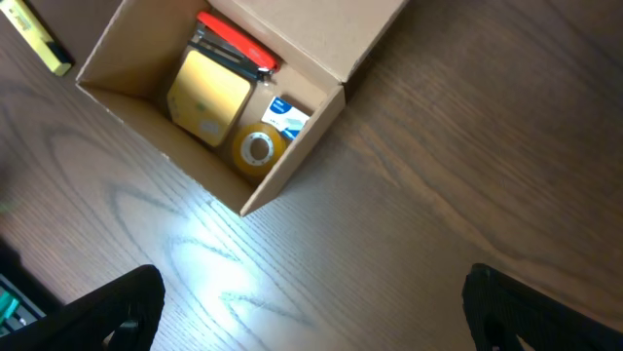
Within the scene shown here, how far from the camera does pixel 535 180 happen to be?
0.316 meters

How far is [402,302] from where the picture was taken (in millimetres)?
343

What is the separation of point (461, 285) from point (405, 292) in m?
0.059

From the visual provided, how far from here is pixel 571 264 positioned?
0.316 metres

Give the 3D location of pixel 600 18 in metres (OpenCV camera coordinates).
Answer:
(0.278, -0.149, 0.300)

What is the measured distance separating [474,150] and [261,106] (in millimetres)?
229

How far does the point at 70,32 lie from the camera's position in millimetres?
378

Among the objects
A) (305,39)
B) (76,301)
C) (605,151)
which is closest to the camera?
(76,301)

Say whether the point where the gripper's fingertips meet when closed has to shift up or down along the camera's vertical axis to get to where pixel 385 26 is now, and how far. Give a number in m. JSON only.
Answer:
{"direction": "up", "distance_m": 0.143}

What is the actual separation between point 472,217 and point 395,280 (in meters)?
0.104

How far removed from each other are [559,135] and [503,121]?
5.4 centimetres

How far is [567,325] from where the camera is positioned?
0.061 m

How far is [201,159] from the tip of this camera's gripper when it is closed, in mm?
247

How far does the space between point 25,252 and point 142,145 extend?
0.724ft

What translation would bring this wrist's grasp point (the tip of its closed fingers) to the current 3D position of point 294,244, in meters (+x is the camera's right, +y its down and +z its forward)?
(-0.016, 0.044, 0.261)

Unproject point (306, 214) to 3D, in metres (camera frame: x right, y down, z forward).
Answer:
(-0.003, 0.044, 0.352)

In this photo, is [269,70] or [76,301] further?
[269,70]

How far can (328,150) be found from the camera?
344 mm

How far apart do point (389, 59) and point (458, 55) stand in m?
0.069

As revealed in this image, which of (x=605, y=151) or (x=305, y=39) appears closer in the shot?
(x=305, y=39)

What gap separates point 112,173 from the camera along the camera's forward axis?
383mm

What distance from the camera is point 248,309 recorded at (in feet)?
1.208

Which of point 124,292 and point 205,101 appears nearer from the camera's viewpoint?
point 124,292

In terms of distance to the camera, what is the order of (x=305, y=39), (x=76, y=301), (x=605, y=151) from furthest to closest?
(x=605, y=151), (x=305, y=39), (x=76, y=301)

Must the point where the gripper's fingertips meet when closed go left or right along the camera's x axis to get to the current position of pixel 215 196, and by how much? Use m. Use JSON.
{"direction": "left", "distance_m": 0.077}

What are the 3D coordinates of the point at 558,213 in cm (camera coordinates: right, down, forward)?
(25.1, 3.9, 31.5)

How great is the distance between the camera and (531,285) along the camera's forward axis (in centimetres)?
32.2
